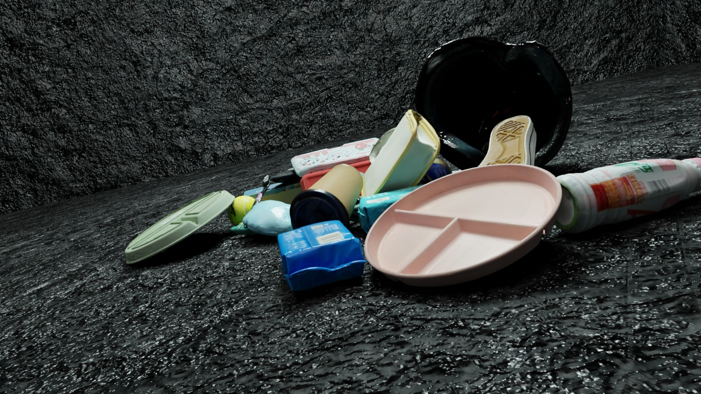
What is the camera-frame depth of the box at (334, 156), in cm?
101.8
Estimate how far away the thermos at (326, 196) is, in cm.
77.4
